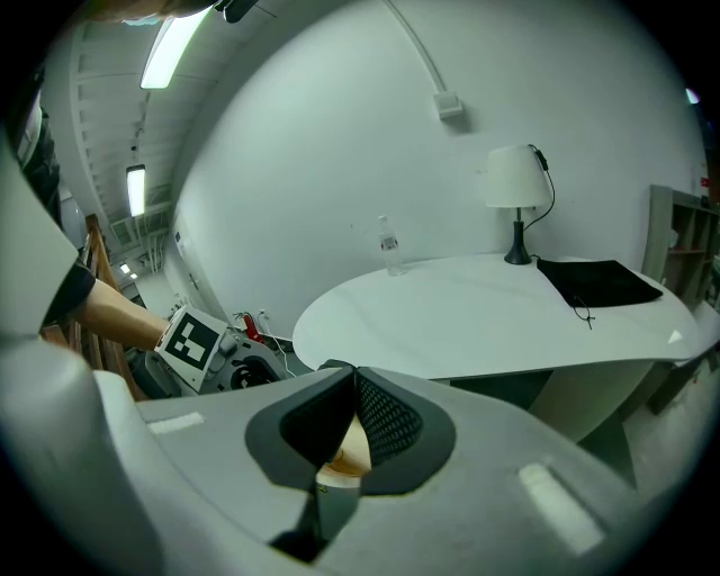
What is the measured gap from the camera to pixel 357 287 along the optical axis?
65.6 centimetres

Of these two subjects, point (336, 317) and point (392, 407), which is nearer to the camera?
point (392, 407)

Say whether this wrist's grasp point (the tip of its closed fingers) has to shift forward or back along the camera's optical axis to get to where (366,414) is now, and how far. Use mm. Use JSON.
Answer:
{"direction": "back", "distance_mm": 23}

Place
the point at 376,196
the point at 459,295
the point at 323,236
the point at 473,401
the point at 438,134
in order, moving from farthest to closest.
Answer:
the point at 323,236
the point at 376,196
the point at 438,134
the point at 459,295
the point at 473,401

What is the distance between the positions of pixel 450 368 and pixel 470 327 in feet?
0.356

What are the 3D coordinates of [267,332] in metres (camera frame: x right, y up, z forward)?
(-1.006, -0.538, 1.732)

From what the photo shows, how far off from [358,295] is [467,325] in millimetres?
362

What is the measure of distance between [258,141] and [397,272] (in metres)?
1.137

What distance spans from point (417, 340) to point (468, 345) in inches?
3.79

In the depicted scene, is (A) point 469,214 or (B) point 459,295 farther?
(A) point 469,214

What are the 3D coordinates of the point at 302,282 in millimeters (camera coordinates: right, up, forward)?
(-374, 8, 1114)

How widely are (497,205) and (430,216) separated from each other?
27.1 centimetres

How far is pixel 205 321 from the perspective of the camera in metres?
0.168

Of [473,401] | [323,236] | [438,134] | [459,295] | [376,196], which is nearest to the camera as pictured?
[473,401]

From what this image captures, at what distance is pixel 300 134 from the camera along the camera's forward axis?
26.30 inches

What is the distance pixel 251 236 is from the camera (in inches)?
45.41

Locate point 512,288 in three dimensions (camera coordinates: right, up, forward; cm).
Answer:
(40.0, -1.1, 35.3)

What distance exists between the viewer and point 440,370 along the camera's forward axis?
9.54 inches

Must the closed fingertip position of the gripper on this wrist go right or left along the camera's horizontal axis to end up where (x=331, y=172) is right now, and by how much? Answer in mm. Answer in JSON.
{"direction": "left", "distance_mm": 116}

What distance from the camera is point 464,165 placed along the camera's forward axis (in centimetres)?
48.5

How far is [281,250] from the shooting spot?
3.497 ft

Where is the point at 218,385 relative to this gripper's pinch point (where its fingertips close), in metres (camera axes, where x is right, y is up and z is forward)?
(-0.182, -0.085, 0.066)

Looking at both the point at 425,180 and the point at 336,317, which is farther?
the point at 425,180

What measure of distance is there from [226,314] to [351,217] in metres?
2.530

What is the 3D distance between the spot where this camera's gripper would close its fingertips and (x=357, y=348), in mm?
260

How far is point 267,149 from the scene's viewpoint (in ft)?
2.542

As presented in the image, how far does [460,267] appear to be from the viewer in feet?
1.809
